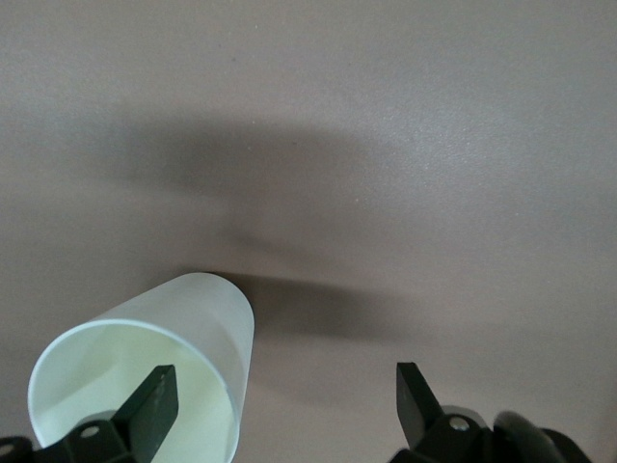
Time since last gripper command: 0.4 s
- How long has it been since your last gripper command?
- It has been 0.4 s since my last gripper command.
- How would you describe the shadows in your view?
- There are soft, dark shadows on the surface, stretching away beyond the pale object.
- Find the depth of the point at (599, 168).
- 18.1 cm
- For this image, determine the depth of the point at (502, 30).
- 17.1 cm
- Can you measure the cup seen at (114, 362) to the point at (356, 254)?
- 12.9 cm
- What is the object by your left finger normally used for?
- It looks like a cup, which is normally used for holding drinks.
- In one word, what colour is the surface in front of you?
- Grey
